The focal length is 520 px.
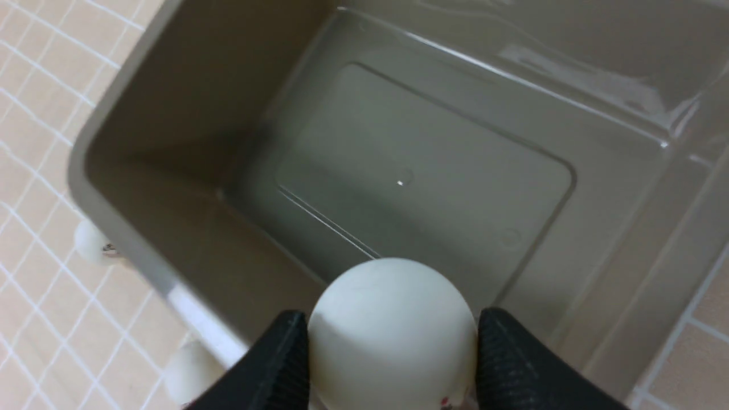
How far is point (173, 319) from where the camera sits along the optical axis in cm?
35.5

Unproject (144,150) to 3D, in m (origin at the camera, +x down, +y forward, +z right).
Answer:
(-0.040, 0.325, -0.144)

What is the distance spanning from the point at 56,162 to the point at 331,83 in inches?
10.81

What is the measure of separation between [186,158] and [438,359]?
0.29 metres

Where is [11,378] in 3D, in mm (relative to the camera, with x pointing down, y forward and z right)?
(129, 406, -287)

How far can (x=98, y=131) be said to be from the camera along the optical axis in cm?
30.3

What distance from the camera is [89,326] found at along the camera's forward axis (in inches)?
15.17

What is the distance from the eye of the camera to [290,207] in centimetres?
33.8

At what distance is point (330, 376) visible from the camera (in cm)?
10.6

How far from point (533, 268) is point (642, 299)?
0.10 meters

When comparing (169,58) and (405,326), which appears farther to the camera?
(169,58)

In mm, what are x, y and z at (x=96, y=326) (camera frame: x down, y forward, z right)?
(83, 383, -205)

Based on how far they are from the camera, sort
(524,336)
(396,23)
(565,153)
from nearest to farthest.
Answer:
(524,336)
(565,153)
(396,23)

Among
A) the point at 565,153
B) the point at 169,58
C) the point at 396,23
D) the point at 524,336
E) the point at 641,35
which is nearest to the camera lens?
the point at 524,336

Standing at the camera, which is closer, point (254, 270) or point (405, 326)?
point (405, 326)

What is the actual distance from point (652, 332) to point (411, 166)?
17.6 centimetres

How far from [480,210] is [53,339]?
1.115 feet

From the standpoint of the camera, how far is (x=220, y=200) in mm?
364

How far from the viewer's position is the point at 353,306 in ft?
0.36

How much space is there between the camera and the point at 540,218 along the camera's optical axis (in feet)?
0.89

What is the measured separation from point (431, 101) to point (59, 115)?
14.17 inches

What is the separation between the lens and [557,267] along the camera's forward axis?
260 mm

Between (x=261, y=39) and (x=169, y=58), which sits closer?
(x=169, y=58)
